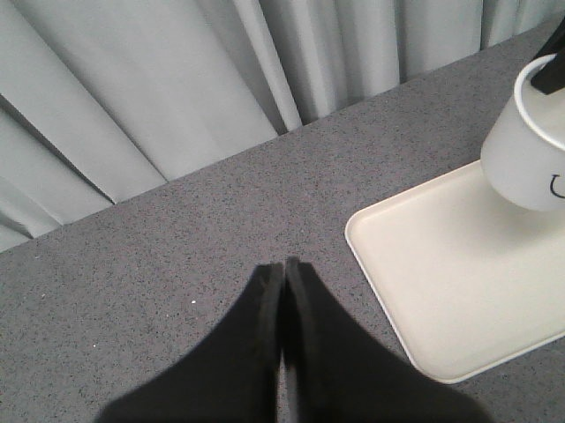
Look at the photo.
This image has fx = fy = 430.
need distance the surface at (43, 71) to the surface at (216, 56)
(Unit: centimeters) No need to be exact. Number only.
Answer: 20
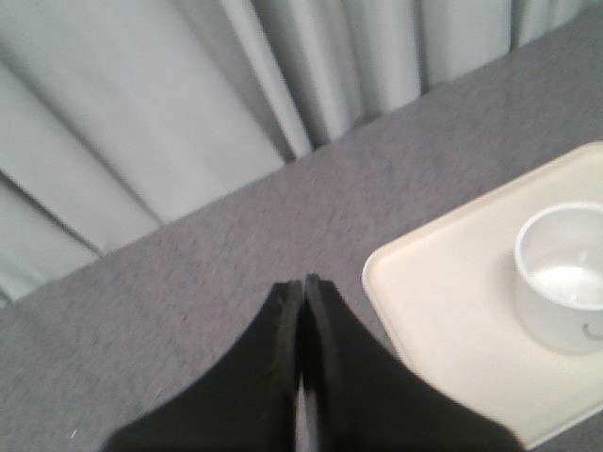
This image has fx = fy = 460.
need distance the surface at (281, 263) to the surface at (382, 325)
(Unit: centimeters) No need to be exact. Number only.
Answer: 15
